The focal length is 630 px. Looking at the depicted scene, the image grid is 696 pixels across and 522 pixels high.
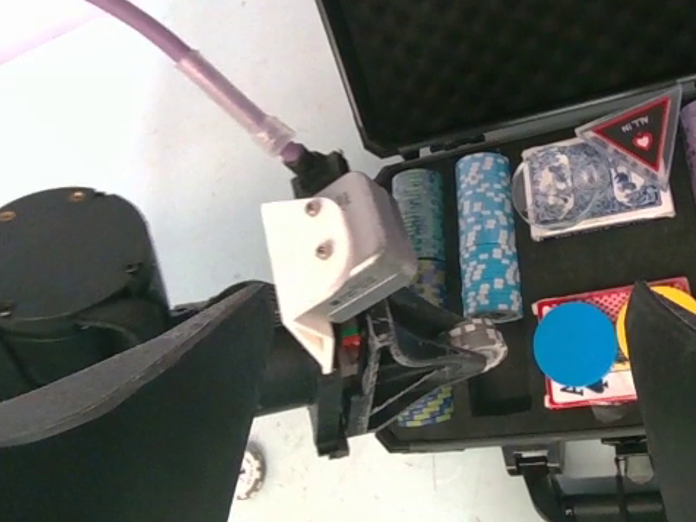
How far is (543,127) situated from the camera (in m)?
0.42

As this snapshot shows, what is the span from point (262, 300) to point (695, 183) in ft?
1.01

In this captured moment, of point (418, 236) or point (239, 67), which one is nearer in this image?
point (418, 236)

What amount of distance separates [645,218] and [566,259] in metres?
0.06

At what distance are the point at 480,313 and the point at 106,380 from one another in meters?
0.32

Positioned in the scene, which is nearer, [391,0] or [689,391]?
[689,391]

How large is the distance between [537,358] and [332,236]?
0.658 feet

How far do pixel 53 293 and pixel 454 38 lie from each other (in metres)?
0.32

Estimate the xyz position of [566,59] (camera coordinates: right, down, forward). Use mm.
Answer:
(151, -140, 412)

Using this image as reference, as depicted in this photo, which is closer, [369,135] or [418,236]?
[418,236]

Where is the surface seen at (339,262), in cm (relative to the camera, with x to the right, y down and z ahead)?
(-0.2, 0.0, 21.8)

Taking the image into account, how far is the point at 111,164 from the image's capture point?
2.444ft

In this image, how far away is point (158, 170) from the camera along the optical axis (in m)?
0.70

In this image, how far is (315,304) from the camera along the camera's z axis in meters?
0.22

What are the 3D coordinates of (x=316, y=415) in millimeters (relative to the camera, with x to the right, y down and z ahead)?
(-13, 70, 295)

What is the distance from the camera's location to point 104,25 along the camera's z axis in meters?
0.83

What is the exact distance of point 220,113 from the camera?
677 mm

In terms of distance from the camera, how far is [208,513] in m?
0.12

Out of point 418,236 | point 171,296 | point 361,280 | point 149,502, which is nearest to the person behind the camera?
point 149,502

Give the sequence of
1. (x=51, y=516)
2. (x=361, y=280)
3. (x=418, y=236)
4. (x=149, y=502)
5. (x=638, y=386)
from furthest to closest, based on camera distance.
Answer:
(x=418, y=236) → (x=361, y=280) → (x=638, y=386) → (x=149, y=502) → (x=51, y=516)

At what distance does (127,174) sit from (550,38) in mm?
490

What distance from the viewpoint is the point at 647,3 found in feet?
1.23

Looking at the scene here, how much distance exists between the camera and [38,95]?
861 millimetres
